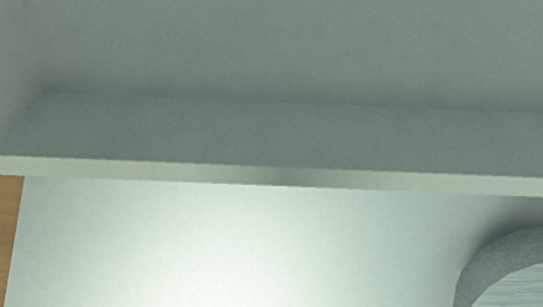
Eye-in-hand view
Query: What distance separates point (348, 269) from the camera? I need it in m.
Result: 0.169
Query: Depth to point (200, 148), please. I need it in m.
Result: 0.119
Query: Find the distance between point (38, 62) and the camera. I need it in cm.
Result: 13.6
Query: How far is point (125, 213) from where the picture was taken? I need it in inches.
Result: 6.4
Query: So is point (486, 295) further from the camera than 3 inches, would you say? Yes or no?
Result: Yes
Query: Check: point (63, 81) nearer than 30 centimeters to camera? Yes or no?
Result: Yes
